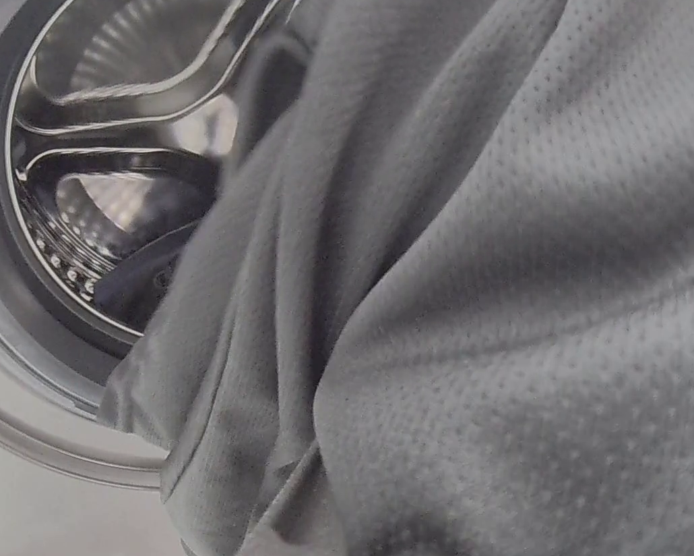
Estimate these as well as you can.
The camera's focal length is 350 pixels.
Q1. How far is pixel [107, 456] from me, looking through this camera?
A1. 21.6cm.

Q2. How far is pixel [94, 492] to pixel [226, 27]?
A2. 47.6cm.

Q3. I want to know how far pixel [174, 44] is from the camera.
A3. 32.0cm.

Q4. Tell me the distance between the camera and pixel [94, 492].
A4. 22.2cm.

Q5. How much is the distance from pixel [191, 70] to pixel [186, 103]?
A5. 3.9cm.

Q6. How much distance separates the camera from pixel [226, 27]?
A6. 33.1cm.

